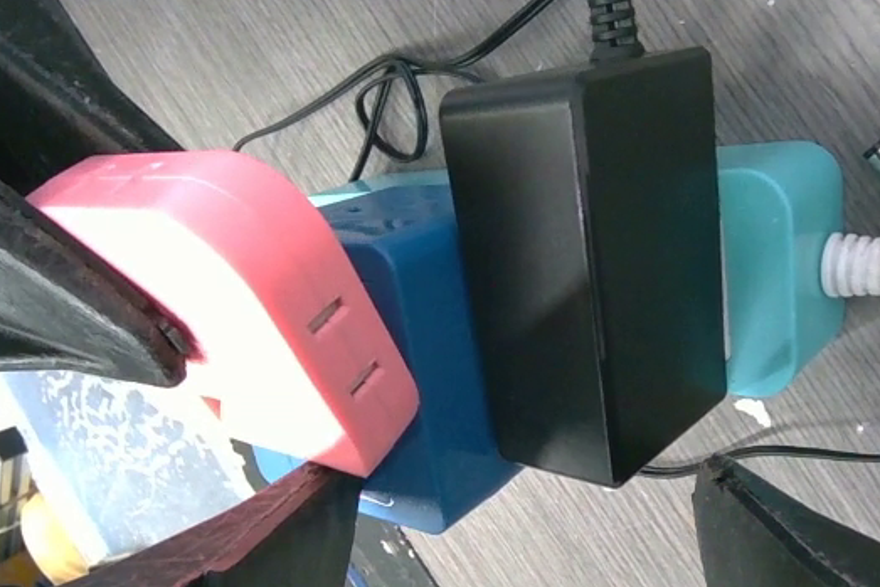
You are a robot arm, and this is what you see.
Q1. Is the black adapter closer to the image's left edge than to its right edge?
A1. no

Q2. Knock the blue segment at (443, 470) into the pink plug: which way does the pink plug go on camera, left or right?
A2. left

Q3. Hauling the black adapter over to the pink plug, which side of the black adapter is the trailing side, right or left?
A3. right

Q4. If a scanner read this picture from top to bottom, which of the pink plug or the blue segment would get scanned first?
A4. the pink plug

